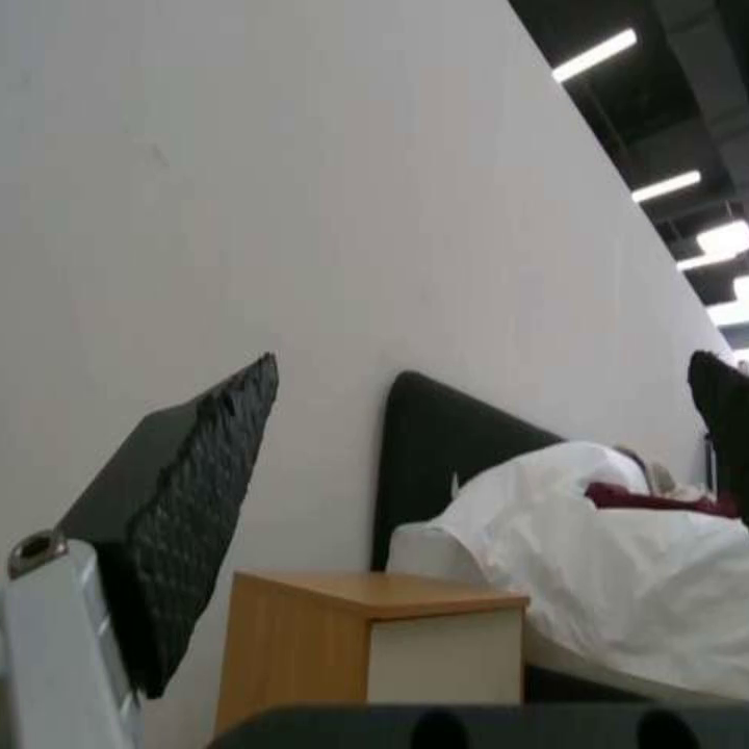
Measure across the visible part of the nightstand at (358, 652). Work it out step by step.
Actual size ~ 47.9 cm
Edge pixels: (224, 652), (521, 654)
Size in the image = sqrt((521 - 224)**2 + (654 - 652)**2) = 297 px
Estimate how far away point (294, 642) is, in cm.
69.8
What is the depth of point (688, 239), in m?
5.61
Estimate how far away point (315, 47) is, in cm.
125.3
